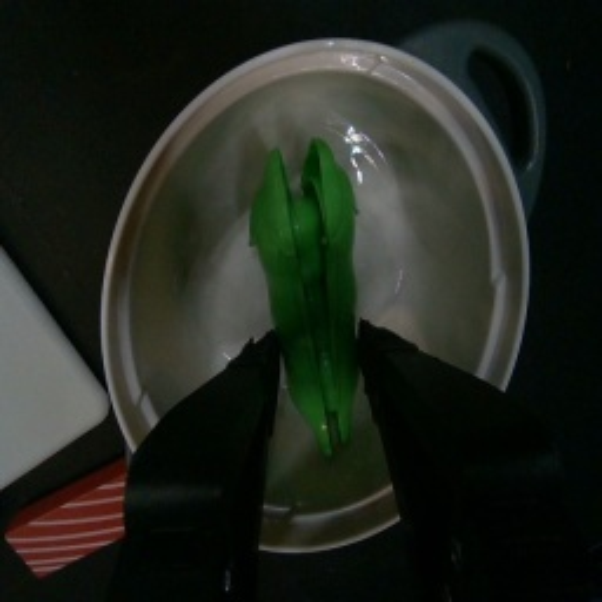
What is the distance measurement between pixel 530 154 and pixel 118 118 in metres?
0.153

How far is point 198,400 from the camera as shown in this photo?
0.092 m

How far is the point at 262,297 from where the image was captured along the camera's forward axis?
142mm

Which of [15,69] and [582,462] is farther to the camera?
[582,462]

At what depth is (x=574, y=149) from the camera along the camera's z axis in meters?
0.149

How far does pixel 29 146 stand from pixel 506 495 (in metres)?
0.153

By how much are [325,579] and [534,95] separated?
7.89 inches

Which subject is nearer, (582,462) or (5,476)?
(5,476)

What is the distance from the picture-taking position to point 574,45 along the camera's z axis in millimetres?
137

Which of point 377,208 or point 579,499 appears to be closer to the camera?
point 377,208

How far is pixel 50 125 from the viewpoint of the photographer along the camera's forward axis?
11.9 cm

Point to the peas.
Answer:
(309, 278)

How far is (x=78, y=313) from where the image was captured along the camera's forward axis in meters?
0.139

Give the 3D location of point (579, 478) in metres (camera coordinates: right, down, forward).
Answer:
(0.159, 0.077, 0.210)

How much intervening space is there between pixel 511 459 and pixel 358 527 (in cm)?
6.0

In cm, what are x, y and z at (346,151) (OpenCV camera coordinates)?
(1.5, -3.8, 12.6)

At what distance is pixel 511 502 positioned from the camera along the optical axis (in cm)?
7.1

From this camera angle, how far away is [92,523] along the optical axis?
0.537ft

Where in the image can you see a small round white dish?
[175,212]
